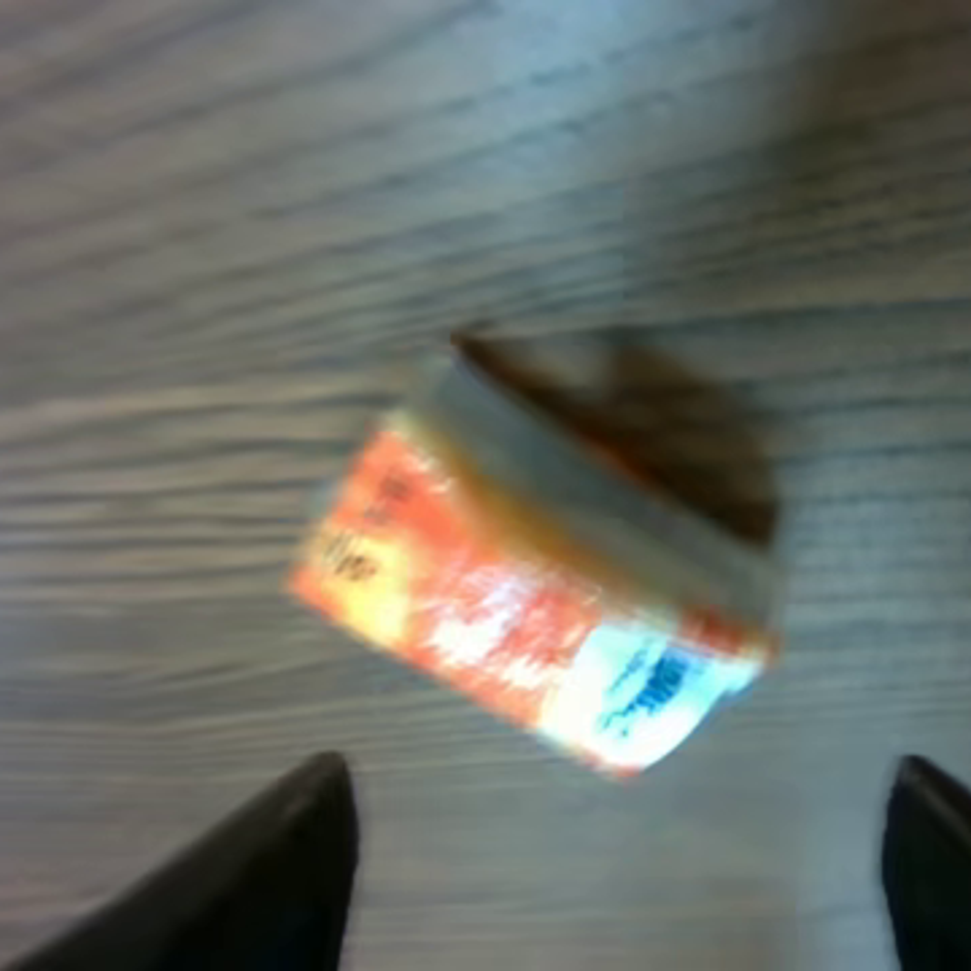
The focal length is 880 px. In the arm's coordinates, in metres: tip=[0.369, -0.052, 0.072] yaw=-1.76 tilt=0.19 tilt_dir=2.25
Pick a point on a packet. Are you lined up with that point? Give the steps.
Packet: pixel (505, 565)
Spot straight below the gripper: (671, 443)
Gap right in the image ≈ -0.024 m
Gap up in the image ≈ -0.006 m
Image right, in the arm's axes = (cos(yaw), sin(yaw)) = (cos(-1.76), sin(-1.76)) = (-0.188, -0.982)
Image up, in the arm's axes = (-sin(yaw), cos(yaw)) = (0.982, -0.188)
Move = gap right × image right + gap up × image up = -0.024 × (-0.188, -0.982) + (-0.006) × (0.982, -0.188) = (-0.001, 0.025) m
Target = tip + move = (0.369, -0.052) + (-0.001, 0.025) = (0.368, -0.027) m
Length of the move = √((-0.001)² + 0.025²) = 0.025 m
Lined up (within 0.02 m)? 0.025 ≥ 0.02, so no
